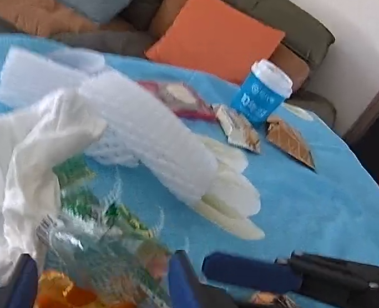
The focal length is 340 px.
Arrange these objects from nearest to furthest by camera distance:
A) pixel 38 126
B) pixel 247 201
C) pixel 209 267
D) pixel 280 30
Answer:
pixel 38 126
pixel 209 267
pixel 247 201
pixel 280 30

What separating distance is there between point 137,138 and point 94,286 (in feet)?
0.36

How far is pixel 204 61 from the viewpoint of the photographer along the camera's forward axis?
1.23 metres

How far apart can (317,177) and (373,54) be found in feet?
4.30

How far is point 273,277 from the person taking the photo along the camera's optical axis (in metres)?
0.18

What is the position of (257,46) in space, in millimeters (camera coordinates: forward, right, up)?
(1209, 264, 392)

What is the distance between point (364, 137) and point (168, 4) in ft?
3.25

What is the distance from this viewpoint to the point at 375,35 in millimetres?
1365

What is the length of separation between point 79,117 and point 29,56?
102 mm

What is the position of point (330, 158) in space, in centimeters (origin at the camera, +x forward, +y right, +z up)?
(50.7, 22.6, -0.3)

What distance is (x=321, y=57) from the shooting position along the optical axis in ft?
4.45

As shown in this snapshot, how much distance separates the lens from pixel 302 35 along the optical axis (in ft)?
4.36

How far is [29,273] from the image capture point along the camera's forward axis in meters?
0.10

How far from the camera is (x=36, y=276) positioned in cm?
10.1

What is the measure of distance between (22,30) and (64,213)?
1.12 meters

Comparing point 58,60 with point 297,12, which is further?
point 297,12

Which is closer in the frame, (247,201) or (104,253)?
(104,253)

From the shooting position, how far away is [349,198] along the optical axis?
0.44 metres

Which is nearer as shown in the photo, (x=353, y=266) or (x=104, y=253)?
(x=104, y=253)

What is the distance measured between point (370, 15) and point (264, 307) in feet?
5.36

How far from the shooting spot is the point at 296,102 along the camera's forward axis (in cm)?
131.0

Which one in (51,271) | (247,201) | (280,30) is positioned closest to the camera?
(51,271)

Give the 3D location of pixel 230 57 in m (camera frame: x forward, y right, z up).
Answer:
(1.218, 0.159, 0.348)
